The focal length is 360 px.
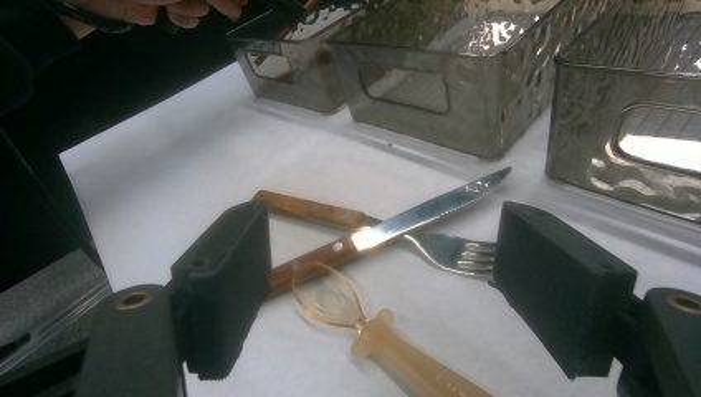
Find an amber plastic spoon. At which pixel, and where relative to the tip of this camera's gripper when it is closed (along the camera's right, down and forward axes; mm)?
[331, 301], offset (-19, 49, 90)

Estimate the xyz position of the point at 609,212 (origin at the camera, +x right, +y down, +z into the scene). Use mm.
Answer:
(143, 7, 196)

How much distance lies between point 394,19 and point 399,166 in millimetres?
165

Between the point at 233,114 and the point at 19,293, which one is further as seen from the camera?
the point at 19,293

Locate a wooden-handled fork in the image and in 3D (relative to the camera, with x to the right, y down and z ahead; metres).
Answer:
(455, 250), at (0.060, 0.029, 0.204)

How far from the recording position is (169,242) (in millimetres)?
282

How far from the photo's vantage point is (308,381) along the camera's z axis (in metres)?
0.173

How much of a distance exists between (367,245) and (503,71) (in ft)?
0.422

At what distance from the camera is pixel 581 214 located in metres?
0.200

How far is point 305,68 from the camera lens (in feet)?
1.100

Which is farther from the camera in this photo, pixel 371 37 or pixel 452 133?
pixel 371 37

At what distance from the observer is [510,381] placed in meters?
0.151

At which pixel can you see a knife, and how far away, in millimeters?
[414, 217], 217 millimeters

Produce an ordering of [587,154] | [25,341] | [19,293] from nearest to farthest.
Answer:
[587,154] → [25,341] → [19,293]

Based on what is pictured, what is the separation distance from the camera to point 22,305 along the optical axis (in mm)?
1283

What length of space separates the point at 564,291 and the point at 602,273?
0.033ft

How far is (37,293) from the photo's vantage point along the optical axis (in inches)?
51.50

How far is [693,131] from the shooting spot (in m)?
0.153

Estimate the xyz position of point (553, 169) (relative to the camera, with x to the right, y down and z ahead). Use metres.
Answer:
(0.124, -0.018, 0.216)

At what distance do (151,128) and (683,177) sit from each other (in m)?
0.519
